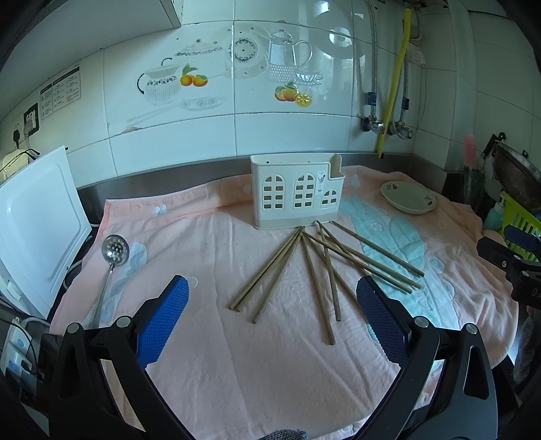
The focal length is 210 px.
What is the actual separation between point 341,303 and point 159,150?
1.642 feet

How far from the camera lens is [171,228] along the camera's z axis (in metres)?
0.417

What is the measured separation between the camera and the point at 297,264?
0.349 m

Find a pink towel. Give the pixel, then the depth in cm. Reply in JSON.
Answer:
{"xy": [219, 372], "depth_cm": 18.9}

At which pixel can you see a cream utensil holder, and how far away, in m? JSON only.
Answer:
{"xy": [295, 191], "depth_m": 0.398}

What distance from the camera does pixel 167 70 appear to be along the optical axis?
0.336m

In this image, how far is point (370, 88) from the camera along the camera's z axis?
47.9cm

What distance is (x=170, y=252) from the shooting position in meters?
0.360

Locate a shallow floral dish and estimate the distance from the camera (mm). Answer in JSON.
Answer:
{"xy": [408, 197], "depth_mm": 543}

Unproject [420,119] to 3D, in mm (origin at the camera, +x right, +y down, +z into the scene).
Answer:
(545, -368, 563)

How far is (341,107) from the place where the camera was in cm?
49.8

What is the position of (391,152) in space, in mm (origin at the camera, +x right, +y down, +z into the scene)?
(408, -227, 608)

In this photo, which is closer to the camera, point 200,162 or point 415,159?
point 200,162

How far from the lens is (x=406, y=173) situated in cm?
65.4

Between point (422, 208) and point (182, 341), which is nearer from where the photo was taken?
point (182, 341)

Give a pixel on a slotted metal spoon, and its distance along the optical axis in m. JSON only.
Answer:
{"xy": [113, 257], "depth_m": 0.317}

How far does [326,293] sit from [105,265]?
415mm

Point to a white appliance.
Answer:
(37, 223)

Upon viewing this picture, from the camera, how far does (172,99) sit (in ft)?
1.244

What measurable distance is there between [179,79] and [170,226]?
338 mm

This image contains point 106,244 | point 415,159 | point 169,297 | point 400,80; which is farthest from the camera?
point 415,159

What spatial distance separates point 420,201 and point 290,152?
42.0 cm
